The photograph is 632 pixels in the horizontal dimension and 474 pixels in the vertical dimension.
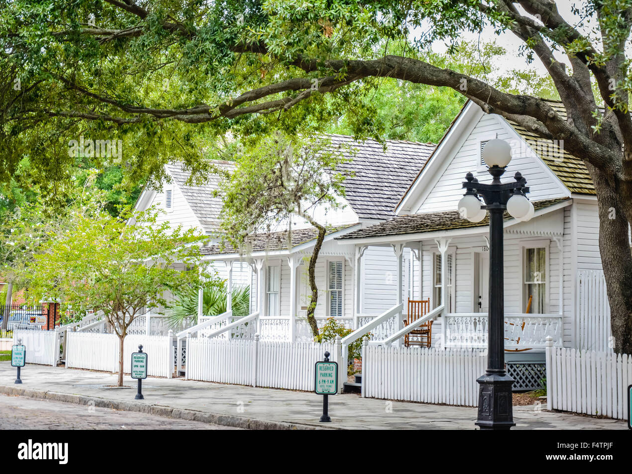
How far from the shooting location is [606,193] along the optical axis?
16.0m

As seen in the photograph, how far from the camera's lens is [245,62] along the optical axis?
17405 millimetres

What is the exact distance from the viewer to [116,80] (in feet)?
54.7

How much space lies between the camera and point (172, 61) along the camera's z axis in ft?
53.8

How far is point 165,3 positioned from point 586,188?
10859 millimetres

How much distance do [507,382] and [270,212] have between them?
15.1m

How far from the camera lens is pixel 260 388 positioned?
70.6 feet

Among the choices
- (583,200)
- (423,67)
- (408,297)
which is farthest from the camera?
(408,297)

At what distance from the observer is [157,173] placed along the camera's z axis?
2018 centimetres

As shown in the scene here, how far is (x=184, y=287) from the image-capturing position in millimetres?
22388

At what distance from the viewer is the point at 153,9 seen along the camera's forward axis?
15193mm

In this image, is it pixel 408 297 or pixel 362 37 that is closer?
pixel 362 37

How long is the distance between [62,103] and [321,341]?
33.0 feet

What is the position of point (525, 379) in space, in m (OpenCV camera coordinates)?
(4.77, 3.25, 19.46)

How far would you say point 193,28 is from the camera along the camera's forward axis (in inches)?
586

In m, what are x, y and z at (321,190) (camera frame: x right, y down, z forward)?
(0.15, -1.31, 23.78)

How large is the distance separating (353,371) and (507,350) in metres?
5.21

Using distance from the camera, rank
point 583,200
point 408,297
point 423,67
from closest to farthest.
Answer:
point 423,67 → point 583,200 → point 408,297

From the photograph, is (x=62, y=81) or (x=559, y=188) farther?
(x=559, y=188)

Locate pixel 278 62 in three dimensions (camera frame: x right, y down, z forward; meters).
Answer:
(-0.69, -3.18, 15.52)

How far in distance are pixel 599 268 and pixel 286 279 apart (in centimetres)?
1183

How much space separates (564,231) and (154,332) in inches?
597
